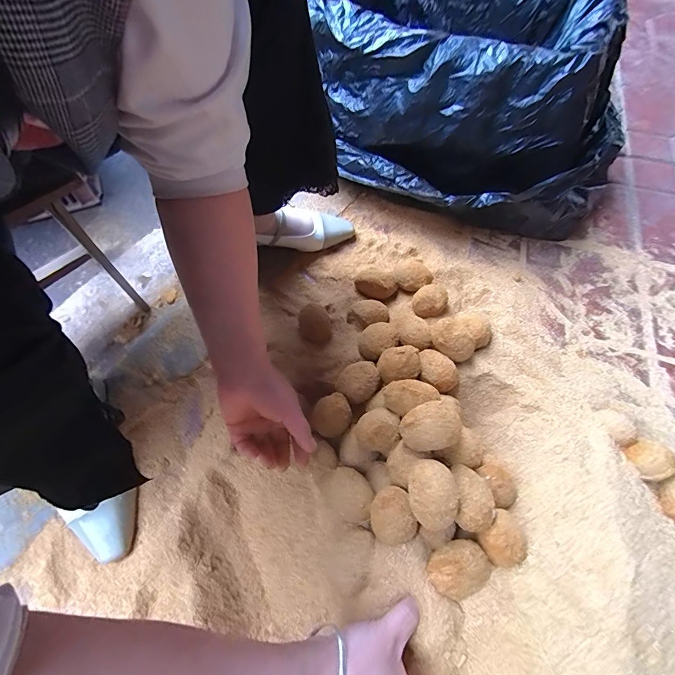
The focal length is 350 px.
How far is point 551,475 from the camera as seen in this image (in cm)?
41.7

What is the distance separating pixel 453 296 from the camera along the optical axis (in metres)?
0.59

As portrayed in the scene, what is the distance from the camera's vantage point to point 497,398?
487mm

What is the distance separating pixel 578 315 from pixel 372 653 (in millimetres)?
568

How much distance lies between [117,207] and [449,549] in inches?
37.19

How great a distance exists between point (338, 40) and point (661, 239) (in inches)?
27.36

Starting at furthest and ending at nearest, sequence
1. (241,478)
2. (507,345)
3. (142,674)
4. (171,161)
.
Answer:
(507,345) → (241,478) → (171,161) → (142,674)

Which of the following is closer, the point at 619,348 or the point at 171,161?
the point at 171,161

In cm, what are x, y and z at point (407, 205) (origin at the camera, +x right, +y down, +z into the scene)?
(14.0, -26.6, 70.8)

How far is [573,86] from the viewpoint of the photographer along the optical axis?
1.594ft

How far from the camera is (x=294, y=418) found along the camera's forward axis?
366 millimetres

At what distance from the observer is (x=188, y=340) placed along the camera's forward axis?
1.820ft

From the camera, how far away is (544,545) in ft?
1.21

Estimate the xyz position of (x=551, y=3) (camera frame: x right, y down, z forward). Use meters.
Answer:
(0.385, -0.602, 0.634)

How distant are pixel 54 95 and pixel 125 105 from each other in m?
0.05

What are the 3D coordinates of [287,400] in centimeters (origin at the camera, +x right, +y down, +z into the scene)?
(-5.1, 6.5, 36.0)

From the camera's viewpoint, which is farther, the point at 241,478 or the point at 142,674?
the point at 241,478

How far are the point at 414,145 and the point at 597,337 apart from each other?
43.6 centimetres

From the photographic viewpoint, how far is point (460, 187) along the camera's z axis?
1.935 ft

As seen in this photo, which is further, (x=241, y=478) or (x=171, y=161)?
(x=241, y=478)

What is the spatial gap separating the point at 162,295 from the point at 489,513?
2.274 feet

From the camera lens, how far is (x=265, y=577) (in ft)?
1.35

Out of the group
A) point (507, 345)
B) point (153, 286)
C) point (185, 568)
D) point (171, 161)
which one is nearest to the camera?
point (171, 161)
